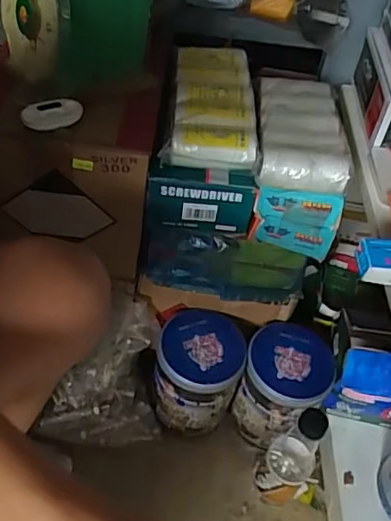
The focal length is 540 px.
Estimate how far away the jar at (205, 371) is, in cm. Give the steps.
Opposite edges: (201, 309), (201, 434)
Real size: about 17.4 cm
Size in pixels = 434 - 309 = 125 px
Depth = focal length * real size / size in pixels = 540 * 17.4 / 125 = 75.2 cm
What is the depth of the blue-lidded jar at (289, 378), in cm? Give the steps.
Opposite edges: (300, 325), (265, 449)
Real size: about 17.9 cm
Size in pixels = sqrt((300 - 265)^2 + (449 - 325)^2) = 129 px
Depth = focal length * real size / size in pixels = 540 * 17.9 / 129 = 74.9 cm
